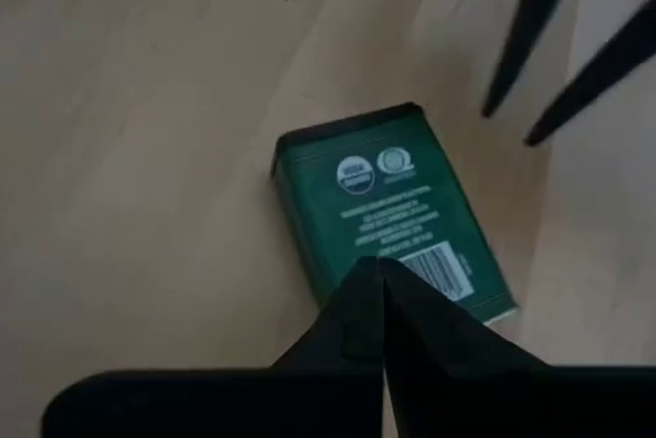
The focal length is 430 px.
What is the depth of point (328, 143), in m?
0.15
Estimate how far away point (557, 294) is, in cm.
18.4
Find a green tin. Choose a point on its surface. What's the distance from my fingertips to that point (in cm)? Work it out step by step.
Where the fingertips would meet: pixel (383, 276), depth ≈ 11.0 cm
Green tin: pixel (374, 202), depth ≈ 14.4 cm
Ahead = object depth − fingertip depth = 14.4 − 11.0 = 3.4 cm
Right of the fingertips ≈ 0.0 cm
Down from the fingertips ≈ -1.8 cm
Straight-line distance = √(ahead² + right² + down²) = √(3.4² + 0.0² + (-1.8)²) = 3.8 cm
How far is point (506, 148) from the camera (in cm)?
20.2
